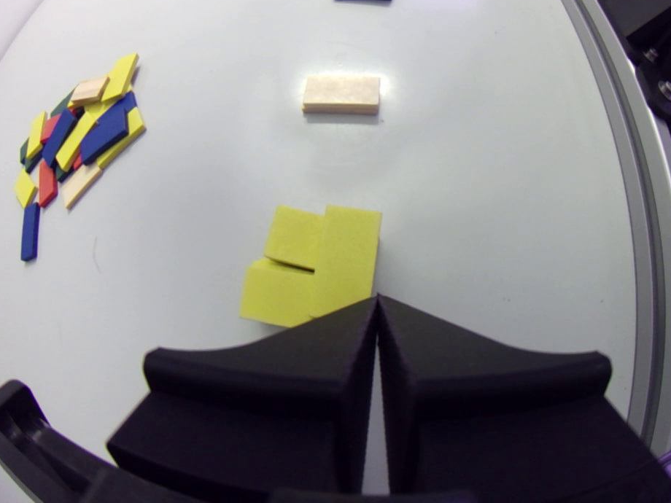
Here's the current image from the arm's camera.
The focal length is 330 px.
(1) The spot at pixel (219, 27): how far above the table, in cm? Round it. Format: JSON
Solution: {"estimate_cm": 0}
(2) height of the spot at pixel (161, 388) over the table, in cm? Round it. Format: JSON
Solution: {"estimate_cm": 9}
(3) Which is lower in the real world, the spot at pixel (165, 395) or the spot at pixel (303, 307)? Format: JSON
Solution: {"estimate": "spot at pixel (303, 307)"}
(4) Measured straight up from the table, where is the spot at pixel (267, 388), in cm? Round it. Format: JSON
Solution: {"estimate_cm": 9}
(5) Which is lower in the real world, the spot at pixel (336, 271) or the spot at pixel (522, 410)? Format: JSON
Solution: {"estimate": "spot at pixel (336, 271)"}
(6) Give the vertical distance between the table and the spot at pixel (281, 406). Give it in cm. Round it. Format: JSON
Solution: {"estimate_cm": 9}
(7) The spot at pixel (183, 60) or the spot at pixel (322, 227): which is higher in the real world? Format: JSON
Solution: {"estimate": "spot at pixel (322, 227)"}
